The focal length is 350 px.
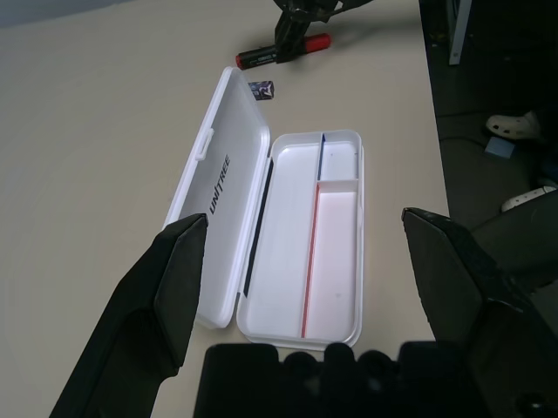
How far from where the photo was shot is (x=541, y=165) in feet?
3.336

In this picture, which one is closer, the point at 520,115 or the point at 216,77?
the point at 216,77

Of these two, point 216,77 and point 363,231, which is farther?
point 216,77

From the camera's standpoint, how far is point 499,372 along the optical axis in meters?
0.073

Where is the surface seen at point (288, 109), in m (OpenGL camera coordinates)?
(0.011, 0.112, -0.389)

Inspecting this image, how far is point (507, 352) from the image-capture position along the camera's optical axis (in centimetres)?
7.2

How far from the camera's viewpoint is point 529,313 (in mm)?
70

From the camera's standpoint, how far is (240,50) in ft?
1.604

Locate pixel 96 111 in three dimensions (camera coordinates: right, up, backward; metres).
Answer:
(-0.254, 0.134, -0.479)

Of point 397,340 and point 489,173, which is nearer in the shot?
point 397,340

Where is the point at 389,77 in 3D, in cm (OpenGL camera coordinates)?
(12.3, 14.5, -38.0)

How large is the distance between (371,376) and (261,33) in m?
0.528

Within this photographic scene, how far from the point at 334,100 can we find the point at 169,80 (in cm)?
24.6

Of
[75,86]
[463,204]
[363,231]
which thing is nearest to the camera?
[363,231]

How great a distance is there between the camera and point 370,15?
1.526ft

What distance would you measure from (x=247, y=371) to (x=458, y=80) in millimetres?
1620

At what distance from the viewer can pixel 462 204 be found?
1078 mm

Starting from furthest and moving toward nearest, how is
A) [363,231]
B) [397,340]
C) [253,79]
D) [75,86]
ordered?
[75,86] → [253,79] → [363,231] → [397,340]

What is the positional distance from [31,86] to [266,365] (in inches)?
27.56

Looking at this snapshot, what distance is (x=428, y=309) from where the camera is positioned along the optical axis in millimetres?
103

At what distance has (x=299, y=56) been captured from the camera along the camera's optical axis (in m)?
0.447

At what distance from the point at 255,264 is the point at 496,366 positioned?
0.212 meters

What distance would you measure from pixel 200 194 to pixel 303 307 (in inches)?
4.24
